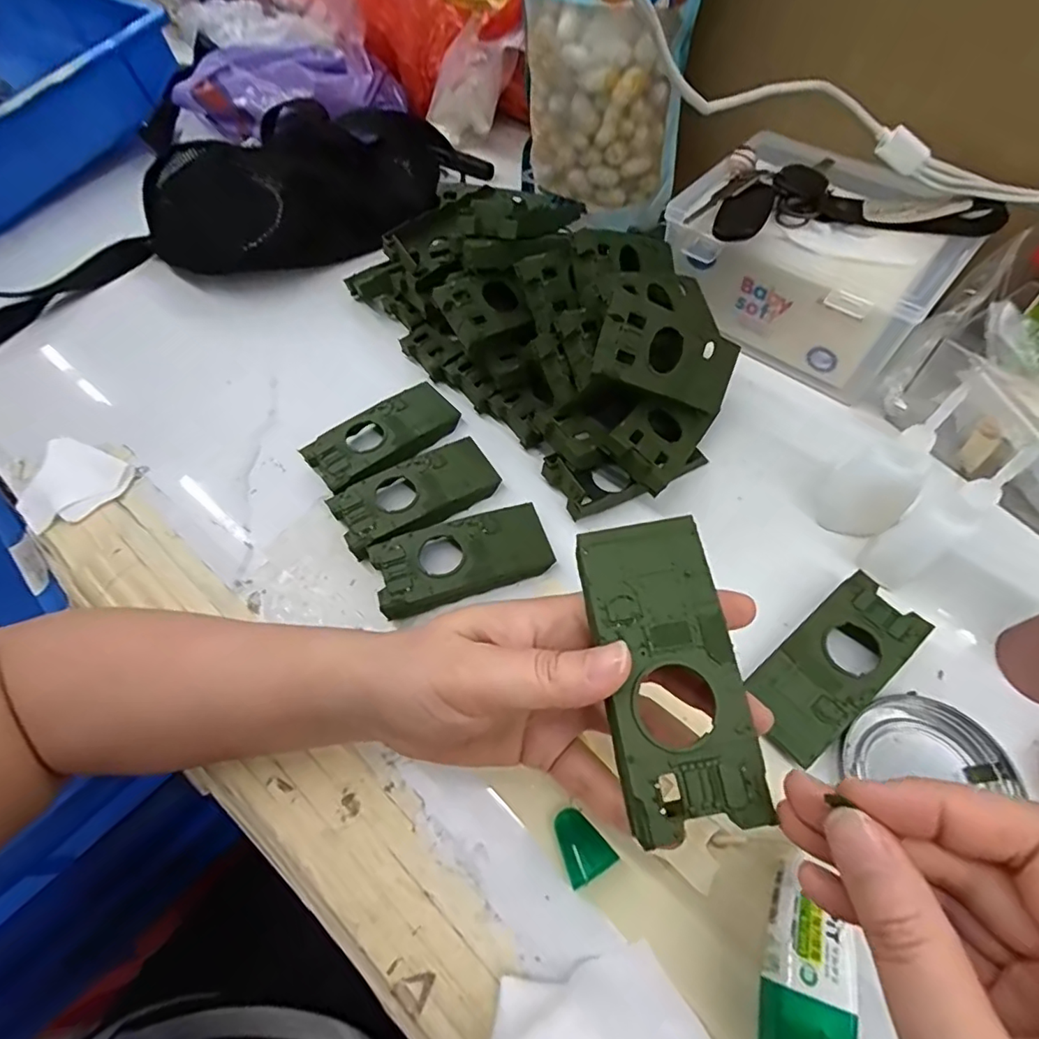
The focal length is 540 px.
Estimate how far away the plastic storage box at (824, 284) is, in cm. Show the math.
Endpoints: (710, 168), (912, 331)
Actual span ≈ 18.8 cm
Span in the image = √((912 - 710)² + (331 - 168)²) = 260 px
Depth = focal length · actual span / span in the image = 540 · 18.8 / 260 = 39.0 cm
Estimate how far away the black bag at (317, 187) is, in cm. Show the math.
Endpoints: (152, 249), (491, 165)
Actual span ≈ 32.8 cm
Span in the image = √((491 - 152)² + (249 - 165)²) = 349 px
Depth = focal length · actual span / span in the image = 540 · 32.8 / 349 = 50.8 cm
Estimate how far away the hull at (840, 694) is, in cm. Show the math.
Endpoints: (914, 613), (779, 752)
Actual span ≈ 10.1 cm
Span in the image = √((914 - 779)² + (752 - 613)²) = 194 px
Depth = focal length · actual span / span in the image = 540 · 10.1 / 194 = 28.1 cm
